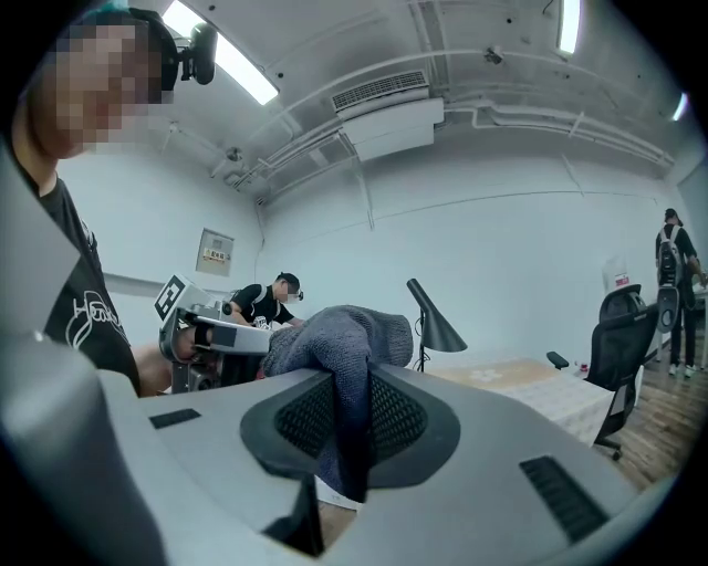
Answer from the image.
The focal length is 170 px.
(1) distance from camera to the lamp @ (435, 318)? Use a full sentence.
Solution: The lamp @ (435, 318) has a depth from the camera of 50.4 centimetres.
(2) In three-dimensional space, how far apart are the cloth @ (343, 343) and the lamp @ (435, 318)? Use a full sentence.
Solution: The cloth @ (343, 343) and the lamp @ (435, 318) are 50.4 centimetres apart.
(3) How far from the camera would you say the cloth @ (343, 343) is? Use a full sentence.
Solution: Relative to the camera, the cloth @ (343, 343) sits at a depth of 9.1 centimetres.
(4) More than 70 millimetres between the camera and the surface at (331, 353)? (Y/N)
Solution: Y.
